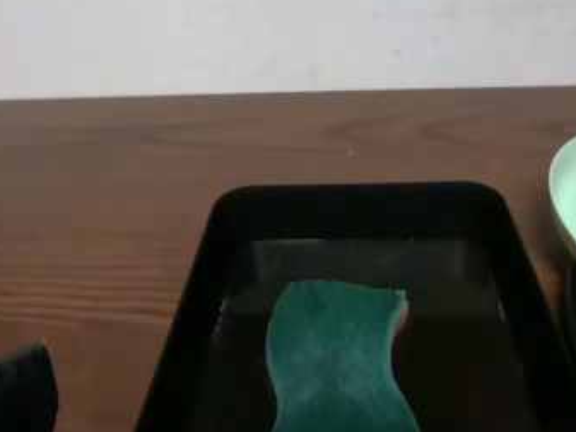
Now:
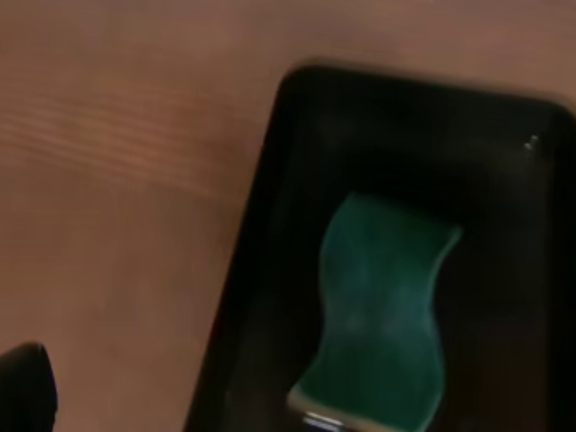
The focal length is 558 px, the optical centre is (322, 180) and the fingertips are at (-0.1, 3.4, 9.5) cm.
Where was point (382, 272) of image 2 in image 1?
[330, 338]
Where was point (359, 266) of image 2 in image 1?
[306, 339]
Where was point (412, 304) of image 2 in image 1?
[370, 365]
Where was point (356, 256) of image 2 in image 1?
[301, 331]
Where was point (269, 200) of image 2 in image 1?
[208, 310]
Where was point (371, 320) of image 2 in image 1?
[326, 386]
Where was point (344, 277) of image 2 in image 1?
[291, 352]
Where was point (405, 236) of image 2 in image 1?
[351, 303]
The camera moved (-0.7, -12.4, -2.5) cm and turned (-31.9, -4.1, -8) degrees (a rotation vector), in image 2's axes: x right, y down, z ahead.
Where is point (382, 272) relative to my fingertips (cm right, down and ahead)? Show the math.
Same point in image 1: (330, 338)
Lens distortion: small
Without the rotation = (330, 338) rotated by (31.9, 4.1, 8) degrees = (371, 22)
Disparity in y = 22 - 272 = -250 px
Pixels from centre = 22 - 180 = -158 px
Depth = (focal length * move down - pixels from centre * move ahead) / disparity = (558 * (-12.4) - (-158) * (-2.5)) / (-250) = (-6919.2 - 395) / (-250) = -7314.2 / (-250) = 29.3 cm
Right of the camera = (x - centre x) * depth / focal length = (382 - 322) * 29.3 / 558 = 3.2 cm
Down from the camera = (y - centre y) * depth / focal length = (272 - 180) * 29.3 / 558 = 4.8 cm
From the fingertips = (right, down, depth) - fingertips = (3.2, 4.8, 29.3) - (-0.1, 3.4, 9.5) = (3.3, 1.4, 19.8) cm
Between the fingers? no
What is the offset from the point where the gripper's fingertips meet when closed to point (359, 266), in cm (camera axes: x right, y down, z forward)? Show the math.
Same point in image 1: (306, 339)
Lens distortion: small
Without the rotation = (306, 339) rotated by (31.9, 4.1, 8) degrees = (347, 20)
Disparity in y = 20 - 266 = -246 px
Pixels from centre = 20 - 180 = -160 px
Depth = (focal length * move down - pixels from centre * move ahead) / disparity = (558 * (-12.4) - (-160) * (-2.5)) / (-246) = (-6919.2 - 400) / (-246) = -7319.2 / (-246) = 29.8 cm
Right of the camera = (x - centre x) * depth / focal length = (359 - 322) * 29.8 / 558 = 2.0 cm
Down from the camera = (y - centre y) * depth / focal length = (266 - 180) * 29.8 / 558 = 4.6 cm
From the fingertips = (right, down, depth) - fingertips = (2.0, 4.6, 29.8) - (-0.1, 3.4, 9.5) = (2.1, 1.2, 20.3) cm
Between the fingers? no
